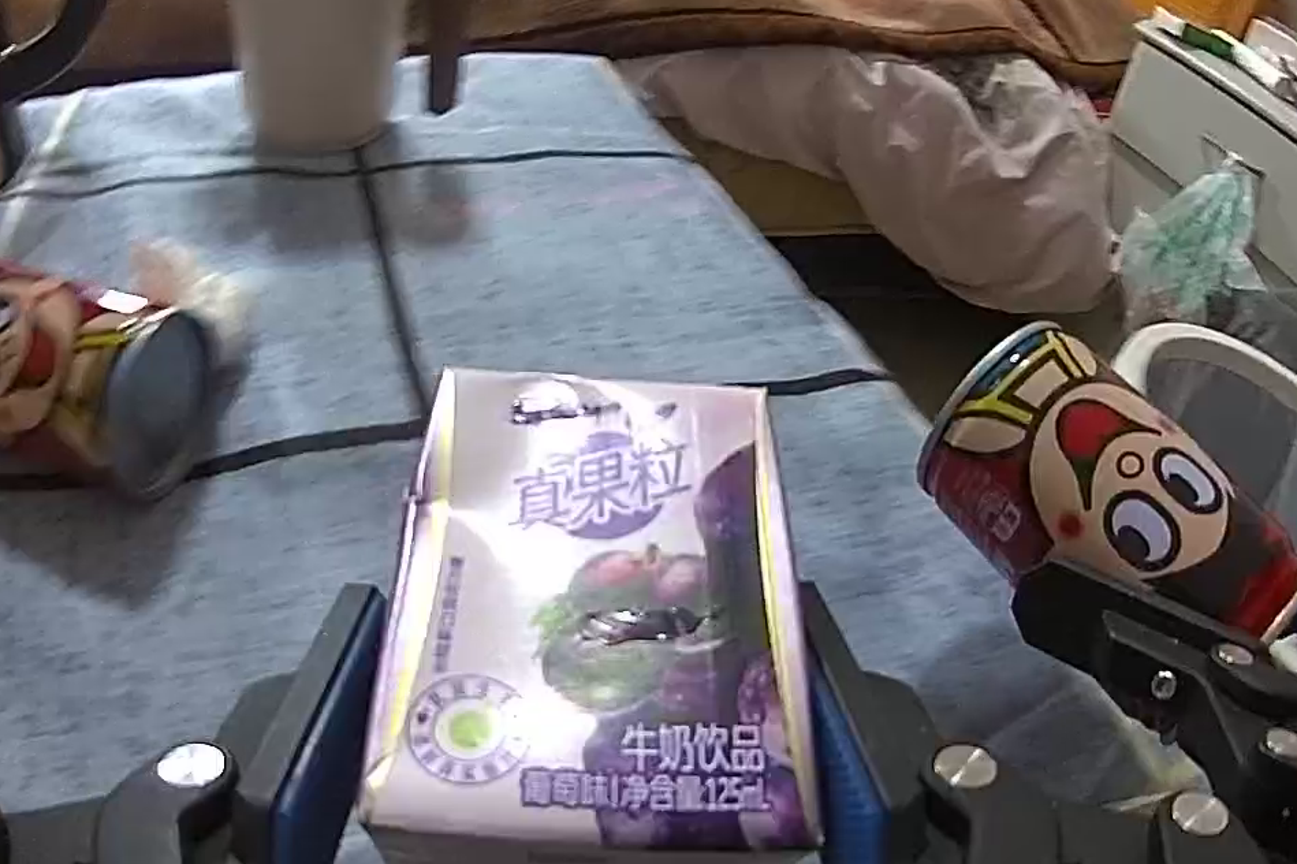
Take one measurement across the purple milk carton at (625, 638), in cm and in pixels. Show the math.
Actual size ≈ 5.0 cm
Opposite edges: (388, 624), (803, 650)
Size in the image = √((803 - 388)² + (650 - 624)²) = 416 px
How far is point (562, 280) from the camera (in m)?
0.301
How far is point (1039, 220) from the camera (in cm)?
88.9
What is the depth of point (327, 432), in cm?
23.2
